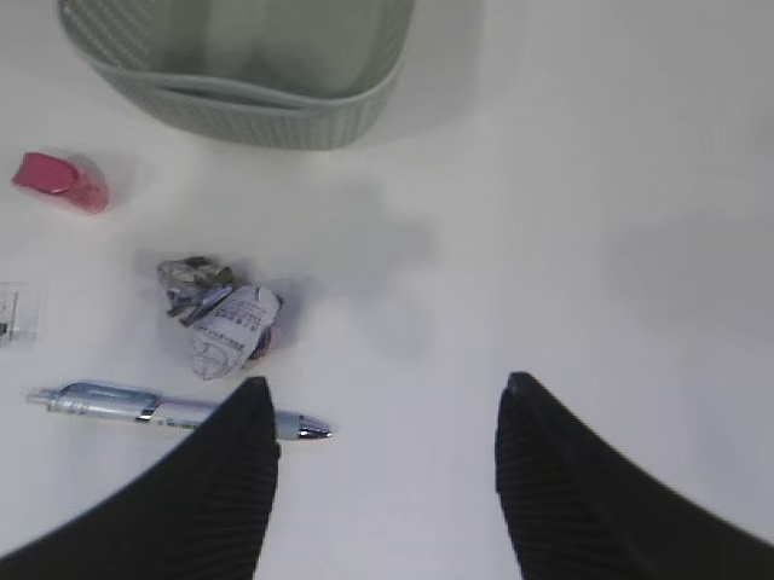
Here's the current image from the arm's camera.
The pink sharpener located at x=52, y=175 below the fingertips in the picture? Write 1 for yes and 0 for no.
0.
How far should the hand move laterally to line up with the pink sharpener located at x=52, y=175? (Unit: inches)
6.1 in to the left or so.
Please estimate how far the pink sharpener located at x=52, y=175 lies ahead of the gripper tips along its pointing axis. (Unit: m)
About 0.185 m along the axis.
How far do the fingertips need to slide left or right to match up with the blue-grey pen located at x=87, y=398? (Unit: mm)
About 144 mm to the left, I think.
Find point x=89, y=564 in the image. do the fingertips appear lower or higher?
The fingertips are higher in the image.
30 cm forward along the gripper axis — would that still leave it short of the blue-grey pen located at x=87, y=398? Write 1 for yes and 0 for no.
0
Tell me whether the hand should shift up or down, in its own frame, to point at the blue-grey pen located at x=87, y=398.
Shift down.
